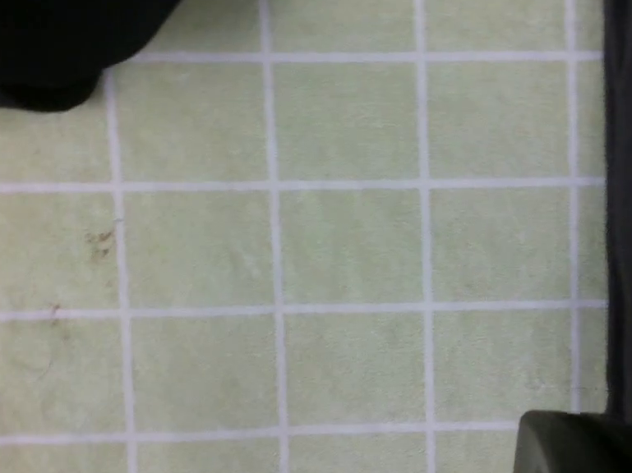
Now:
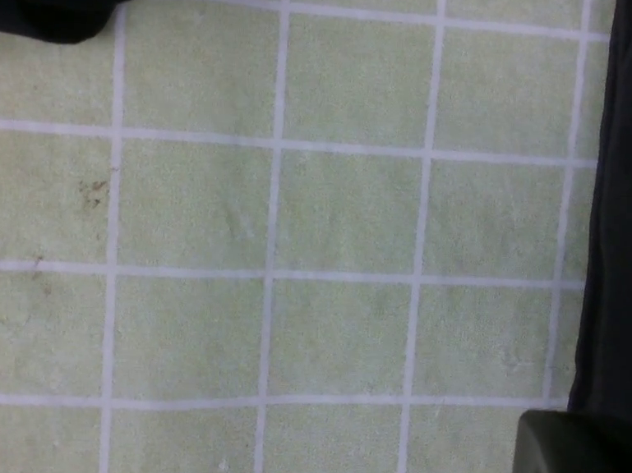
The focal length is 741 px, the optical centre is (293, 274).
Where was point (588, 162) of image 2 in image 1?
[594, 179]
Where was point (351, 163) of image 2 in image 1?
[349, 197]
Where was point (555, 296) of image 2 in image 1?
[574, 315]
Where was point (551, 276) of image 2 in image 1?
[567, 295]
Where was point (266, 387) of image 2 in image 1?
[286, 417]
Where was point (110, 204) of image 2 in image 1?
[118, 253]
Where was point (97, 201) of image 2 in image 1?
[105, 251]
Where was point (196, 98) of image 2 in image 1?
[193, 146]
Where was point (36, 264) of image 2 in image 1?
[53, 312]
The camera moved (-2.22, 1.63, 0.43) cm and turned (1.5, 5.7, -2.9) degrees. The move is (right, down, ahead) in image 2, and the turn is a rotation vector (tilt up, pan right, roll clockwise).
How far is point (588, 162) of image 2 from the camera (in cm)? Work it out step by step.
Same point in image 1: (594, 179)
Lens distortion: small
Corrected for the turn = (594, 179) rotated by (-1.5, -5.7, 2.9) degrees = (514, 215)
Disparity in x = 514 - 588 = -74 px
Pixels from centre = 514 - 293 = 221 px
Depth = (focal length · move right - pixels from centre · move ahead) / disparity = (741 · (-2.22) - 221 · 0.43) / (-74) = (-1645.02 - 95.03) / (-74) = -1740.05 / (-74) = 23.5 cm
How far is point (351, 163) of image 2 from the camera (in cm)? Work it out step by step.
Same point in image 1: (349, 197)
Lens distortion: small
Corrected for the turn = (349, 197) rotated by (-1.5, -5.7, 2.9) degrees = (278, 218)
Disparity in x = 278 - 351 = -73 px
Pixels from centre = 278 - 293 = -15 px
Depth = (focal length · move right - pixels from centre · move ahead) / disparity = (741 · (-2.22) - (-15) · 0.43) / (-73) = (-1645.02 - (-6.45)) / (-73) = -1638.57 / (-73) = 22.4 cm
